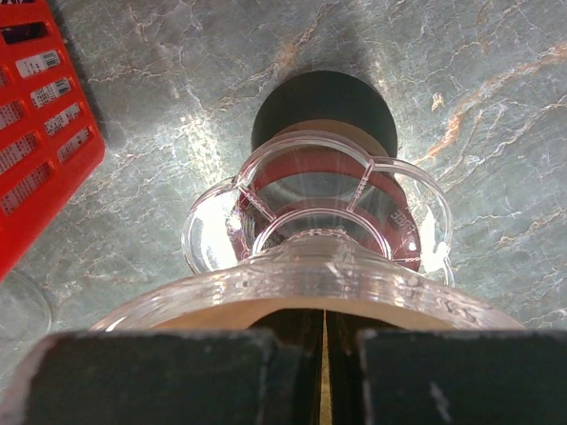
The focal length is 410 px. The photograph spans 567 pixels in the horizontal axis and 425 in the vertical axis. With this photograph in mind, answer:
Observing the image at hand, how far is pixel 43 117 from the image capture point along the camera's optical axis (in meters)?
0.212

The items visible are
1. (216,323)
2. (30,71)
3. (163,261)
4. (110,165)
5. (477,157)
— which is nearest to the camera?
(216,323)

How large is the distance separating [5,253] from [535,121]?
287 mm

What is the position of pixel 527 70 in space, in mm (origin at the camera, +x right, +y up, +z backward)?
(146, 85, -229)

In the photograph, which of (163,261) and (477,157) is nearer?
(477,157)

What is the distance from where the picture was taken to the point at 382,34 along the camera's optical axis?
0.230 metres

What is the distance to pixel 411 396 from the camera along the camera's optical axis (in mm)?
30

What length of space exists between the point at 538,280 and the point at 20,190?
1.098 ft

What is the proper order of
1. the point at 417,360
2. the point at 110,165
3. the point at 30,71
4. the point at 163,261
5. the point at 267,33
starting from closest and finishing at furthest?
1. the point at 417,360
2. the point at 30,71
3. the point at 267,33
4. the point at 110,165
5. the point at 163,261

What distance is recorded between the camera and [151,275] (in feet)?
1.082

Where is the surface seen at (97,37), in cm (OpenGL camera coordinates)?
(-10.7, 10.2, -24.9)

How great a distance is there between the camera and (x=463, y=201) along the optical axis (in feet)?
0.897

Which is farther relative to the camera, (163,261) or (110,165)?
(163,261)

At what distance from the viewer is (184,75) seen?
0.832ft

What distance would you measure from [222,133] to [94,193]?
10.3 centimetres

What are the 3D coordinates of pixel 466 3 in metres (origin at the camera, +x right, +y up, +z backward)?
(0.102, 0.117, -0.217)

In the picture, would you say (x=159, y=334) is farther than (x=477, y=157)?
No

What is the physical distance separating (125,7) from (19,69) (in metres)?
0.069

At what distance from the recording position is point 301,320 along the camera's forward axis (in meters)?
0.082

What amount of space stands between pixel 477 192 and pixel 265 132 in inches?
5.87

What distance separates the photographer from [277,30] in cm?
23.6

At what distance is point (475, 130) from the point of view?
249mm

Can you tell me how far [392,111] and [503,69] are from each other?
2.77 inches
